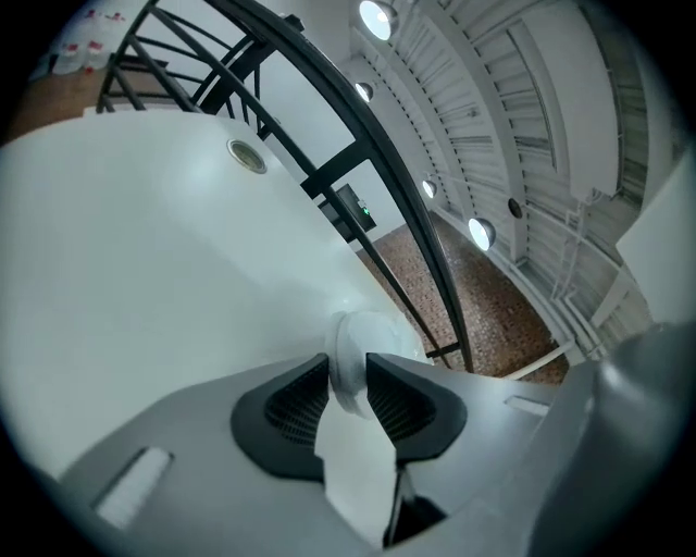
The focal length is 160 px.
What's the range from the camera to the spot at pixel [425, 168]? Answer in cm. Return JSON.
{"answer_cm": 471.7}

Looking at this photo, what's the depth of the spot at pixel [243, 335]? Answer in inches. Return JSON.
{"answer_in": 3.9}

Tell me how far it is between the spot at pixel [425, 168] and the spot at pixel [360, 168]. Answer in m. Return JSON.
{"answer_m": 2.230}

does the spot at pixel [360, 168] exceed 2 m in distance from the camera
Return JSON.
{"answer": true}

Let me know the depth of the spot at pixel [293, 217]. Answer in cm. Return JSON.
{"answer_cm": 21.7}

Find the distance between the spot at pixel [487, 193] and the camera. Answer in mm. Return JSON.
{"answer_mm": 2742}

